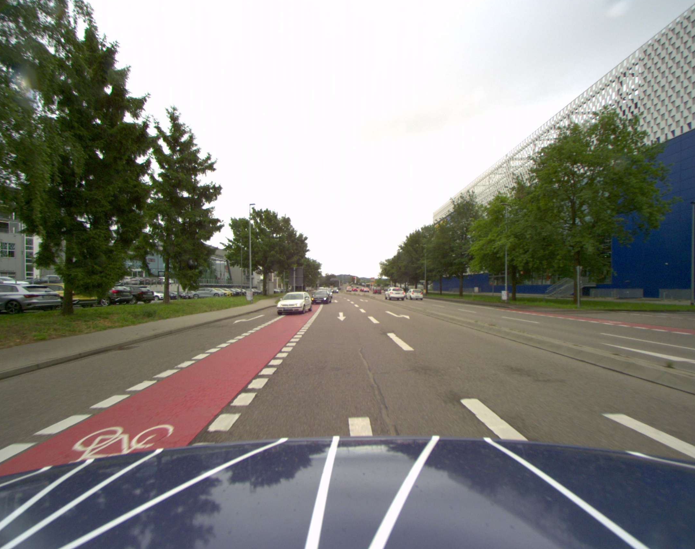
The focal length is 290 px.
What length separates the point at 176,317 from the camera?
15.8 metres

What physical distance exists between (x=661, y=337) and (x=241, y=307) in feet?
81.3

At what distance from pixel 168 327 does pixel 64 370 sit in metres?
6.44

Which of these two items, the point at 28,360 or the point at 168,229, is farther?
the point at 168,229

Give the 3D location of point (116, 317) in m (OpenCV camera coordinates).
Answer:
(-10.50, 1.94, 12.87)

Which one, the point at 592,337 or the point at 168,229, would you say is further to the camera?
the point at 168,229

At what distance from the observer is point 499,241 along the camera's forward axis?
107ft

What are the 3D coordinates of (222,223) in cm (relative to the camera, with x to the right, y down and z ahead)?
(-871, -349, 2032)

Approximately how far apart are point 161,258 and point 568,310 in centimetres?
2789

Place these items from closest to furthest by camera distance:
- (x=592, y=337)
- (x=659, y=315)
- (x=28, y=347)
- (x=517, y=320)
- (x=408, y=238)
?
(x=28, y=347) < (x=592, y=337) < (x=517, y=320) < (x=659, y=315) < (x=408, y=238)

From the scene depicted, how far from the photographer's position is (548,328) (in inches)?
489

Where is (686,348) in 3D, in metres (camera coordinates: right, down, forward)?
(9.56, 2.09, 8.60)

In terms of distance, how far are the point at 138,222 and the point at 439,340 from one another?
12759 millimetres

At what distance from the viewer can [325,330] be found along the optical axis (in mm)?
11714

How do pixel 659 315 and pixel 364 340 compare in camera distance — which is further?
pixel 659 315

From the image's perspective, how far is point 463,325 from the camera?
11.6m

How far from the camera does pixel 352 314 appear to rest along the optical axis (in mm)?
18440

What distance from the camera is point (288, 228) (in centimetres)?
4506

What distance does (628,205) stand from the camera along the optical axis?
2513 cm

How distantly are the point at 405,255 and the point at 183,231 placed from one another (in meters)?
60.5

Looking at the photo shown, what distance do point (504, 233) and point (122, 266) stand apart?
111 feet

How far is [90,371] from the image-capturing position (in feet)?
20.3

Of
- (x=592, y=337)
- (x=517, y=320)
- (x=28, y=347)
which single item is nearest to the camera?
(x=28, y=347)
